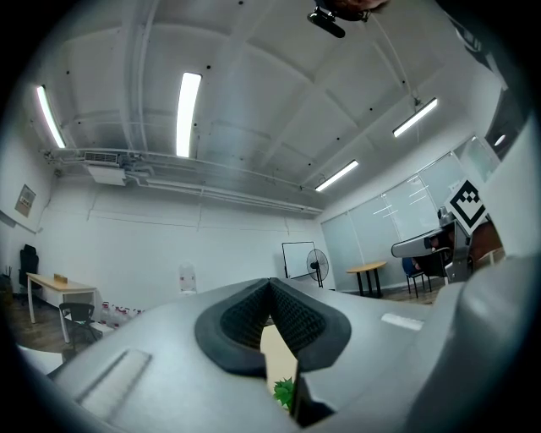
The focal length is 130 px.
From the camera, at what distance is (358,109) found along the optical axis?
198.0 centimetres

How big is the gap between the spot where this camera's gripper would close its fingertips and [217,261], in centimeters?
272.7

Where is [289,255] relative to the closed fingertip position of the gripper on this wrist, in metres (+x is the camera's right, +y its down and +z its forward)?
(0.467, 0.966, 3.013)

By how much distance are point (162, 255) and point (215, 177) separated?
2.194 meters

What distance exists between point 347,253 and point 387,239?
1.219m

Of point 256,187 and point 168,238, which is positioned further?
point 256,187

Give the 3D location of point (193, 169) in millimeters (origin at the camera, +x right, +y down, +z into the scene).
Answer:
(-1757, -1046, 2539)

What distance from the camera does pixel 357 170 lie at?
343.2 centimetres

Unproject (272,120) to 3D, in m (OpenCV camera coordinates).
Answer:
(0.038, -1.931, 2.232)

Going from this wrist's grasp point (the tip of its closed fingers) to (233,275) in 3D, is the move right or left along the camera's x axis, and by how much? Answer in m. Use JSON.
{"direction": "left", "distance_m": 0.791}

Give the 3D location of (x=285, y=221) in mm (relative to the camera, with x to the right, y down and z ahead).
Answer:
(452, 199, 3933)

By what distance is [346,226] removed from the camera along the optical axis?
3.598 meters

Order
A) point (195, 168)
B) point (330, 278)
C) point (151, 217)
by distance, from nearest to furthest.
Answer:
1. point (151, 217)
2. point (195, 168)
3. point (330, 278)

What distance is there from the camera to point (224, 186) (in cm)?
314.1

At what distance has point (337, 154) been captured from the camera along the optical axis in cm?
285.5

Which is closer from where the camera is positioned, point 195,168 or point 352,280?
point 195,168

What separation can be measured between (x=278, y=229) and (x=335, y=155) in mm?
2545

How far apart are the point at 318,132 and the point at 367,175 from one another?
1996 millimetres

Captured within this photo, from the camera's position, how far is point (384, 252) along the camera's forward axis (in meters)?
2.544

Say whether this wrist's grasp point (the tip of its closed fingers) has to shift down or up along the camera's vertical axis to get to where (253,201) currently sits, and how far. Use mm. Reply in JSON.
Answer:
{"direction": "up", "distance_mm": 390}

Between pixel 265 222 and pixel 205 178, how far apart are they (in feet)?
6.361

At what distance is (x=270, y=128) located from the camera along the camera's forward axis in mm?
2393

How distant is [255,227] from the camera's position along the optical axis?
3292 mm

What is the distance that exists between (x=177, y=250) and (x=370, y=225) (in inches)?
181.79

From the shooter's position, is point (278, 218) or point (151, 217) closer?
point (151, 217)

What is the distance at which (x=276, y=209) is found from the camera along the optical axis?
397.3 centimetres

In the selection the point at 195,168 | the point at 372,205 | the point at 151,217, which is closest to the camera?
the point at 151,217
